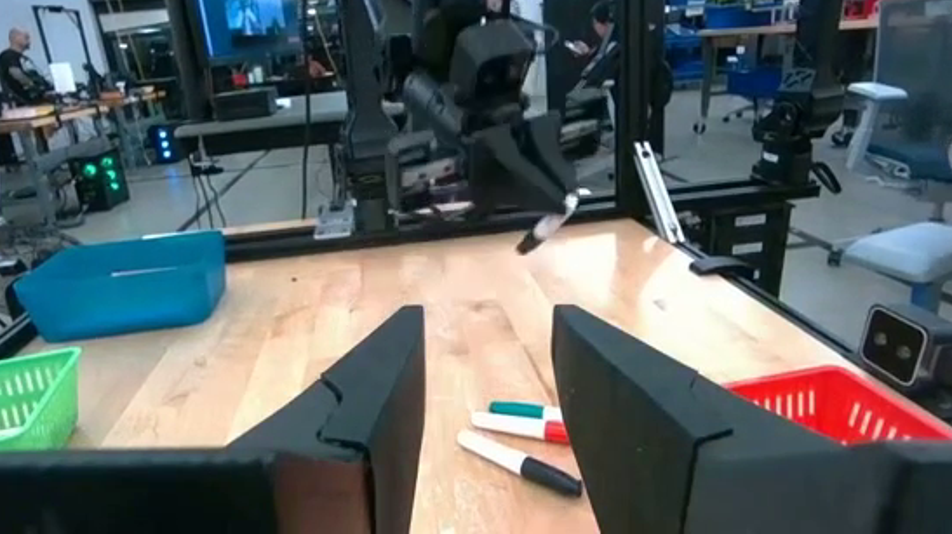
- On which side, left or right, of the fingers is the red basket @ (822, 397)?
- Going by the photo, right.
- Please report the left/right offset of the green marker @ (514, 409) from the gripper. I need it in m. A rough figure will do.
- Around 0.05 m to the right.
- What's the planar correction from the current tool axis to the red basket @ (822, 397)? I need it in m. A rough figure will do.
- You'd move 0.21 m to the right and 0.15 m down.
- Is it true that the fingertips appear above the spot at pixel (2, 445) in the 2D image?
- Yes.
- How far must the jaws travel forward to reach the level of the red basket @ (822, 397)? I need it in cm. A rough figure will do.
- 17 cm from the fingertips.
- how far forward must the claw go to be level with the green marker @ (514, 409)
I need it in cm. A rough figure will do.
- 23 cm ahead.
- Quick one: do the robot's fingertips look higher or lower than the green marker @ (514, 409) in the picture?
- In the picture, the robot's fingertips appear higher than the green marker @ (514, 409).
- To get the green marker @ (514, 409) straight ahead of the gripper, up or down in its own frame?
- It's down in the gripper's frame.
